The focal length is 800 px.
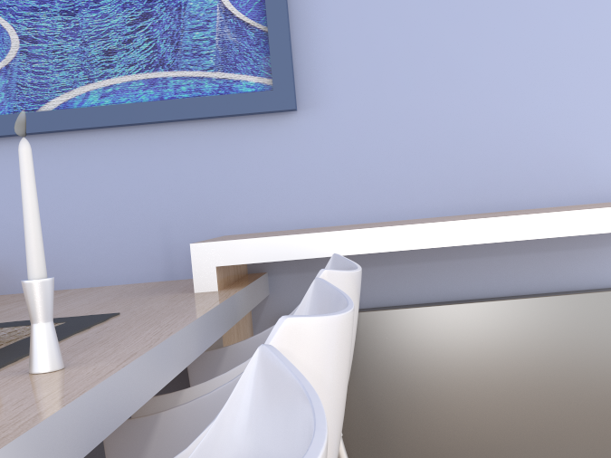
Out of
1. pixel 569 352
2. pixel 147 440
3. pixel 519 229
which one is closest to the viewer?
pixel 147 440

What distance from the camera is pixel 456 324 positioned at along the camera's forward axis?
2325 millimetres

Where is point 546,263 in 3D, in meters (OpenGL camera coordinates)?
(0.72, -0.10, -2.37)

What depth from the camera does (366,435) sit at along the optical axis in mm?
2359

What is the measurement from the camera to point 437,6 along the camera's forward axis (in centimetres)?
238

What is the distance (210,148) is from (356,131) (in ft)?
1.46

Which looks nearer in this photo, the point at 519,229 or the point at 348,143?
the point at 519,229

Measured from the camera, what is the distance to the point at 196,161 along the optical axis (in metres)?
2.46

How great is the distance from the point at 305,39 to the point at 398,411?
3.74 ft

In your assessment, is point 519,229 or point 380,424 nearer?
point 519,229

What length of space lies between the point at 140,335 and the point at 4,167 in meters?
1.37

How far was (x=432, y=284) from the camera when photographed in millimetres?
2405

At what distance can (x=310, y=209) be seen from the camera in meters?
2.43

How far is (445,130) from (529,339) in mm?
665

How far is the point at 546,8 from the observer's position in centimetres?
235

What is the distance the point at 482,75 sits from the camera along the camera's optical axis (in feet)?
7.78

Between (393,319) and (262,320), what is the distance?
405mm

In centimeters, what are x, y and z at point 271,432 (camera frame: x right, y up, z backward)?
(-3, -16, -64)

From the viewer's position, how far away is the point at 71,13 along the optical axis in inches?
94.6

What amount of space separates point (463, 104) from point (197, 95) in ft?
2.59

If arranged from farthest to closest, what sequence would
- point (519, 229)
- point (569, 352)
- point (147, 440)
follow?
point (569, 352) > point (519, 229) > point (147, 440)

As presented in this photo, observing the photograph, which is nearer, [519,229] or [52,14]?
[519,229]

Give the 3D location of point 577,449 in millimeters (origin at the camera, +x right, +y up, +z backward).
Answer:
(797, -646, -2305)
